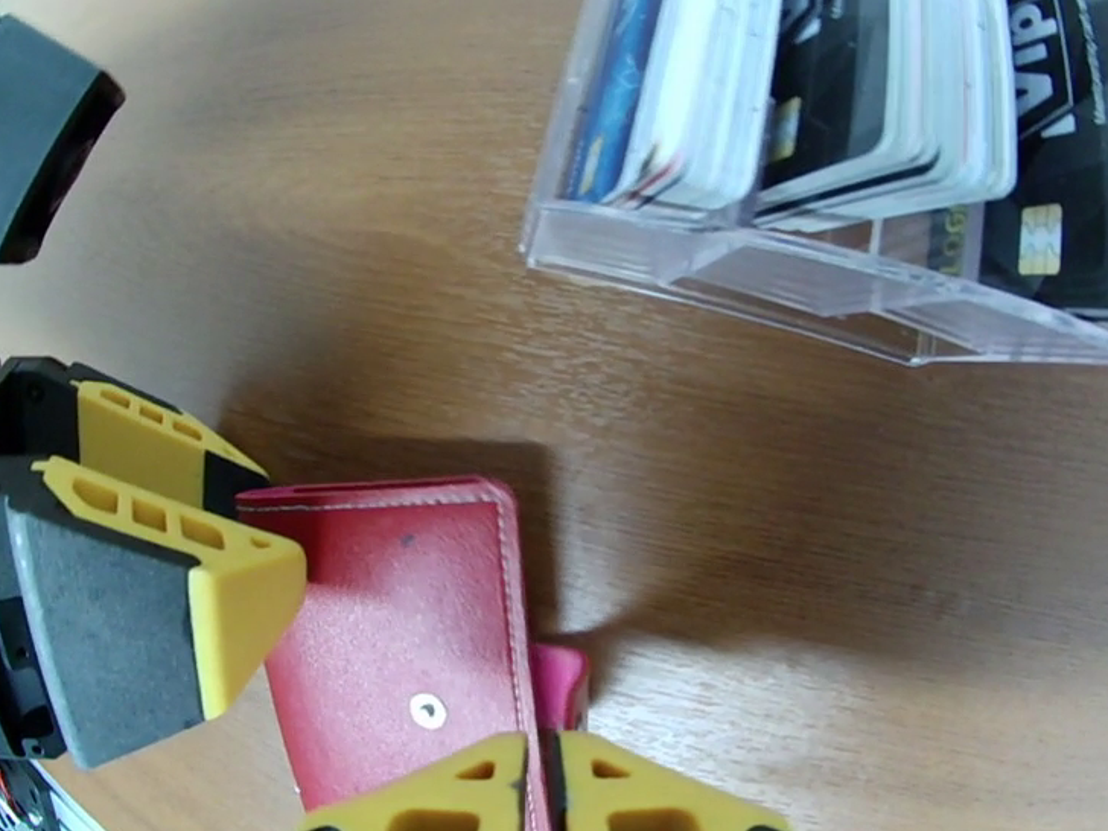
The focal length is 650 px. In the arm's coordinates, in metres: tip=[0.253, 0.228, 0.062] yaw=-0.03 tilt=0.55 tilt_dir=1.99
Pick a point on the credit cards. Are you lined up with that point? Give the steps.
Credit cards: pixel (818, 67)
Spot straight below the gripper: (636, 628)
Offset right in the picture ~ 0.039 m
Offset up in the picture ~ 0.100 m
Picture right, in the arm's axes = (cos(yaw), sin(yaw)) = (cos(-0.03), sin(-0.03)) = (1.000, -0.030)
Picture up, in the arm's axes = (-sin(yaw), cos(yaw)) = (0.030, 1.000)
Move = offset right * picture right + offset up * picture up = 0.039 * (1.000, -0.030) + 0.100 * (0.030, 1.000) = (0.042, 0.099) m
Goal = tip + move = (0.253, 0.228) + (0.042, 0.099) = (0.295, 0.327) m
Length of the move = sqrt(0.042**2 + 0.099**2) = 0.108 m
Lined up (within 0.02 m)? 0.108 >= 0.02, so no
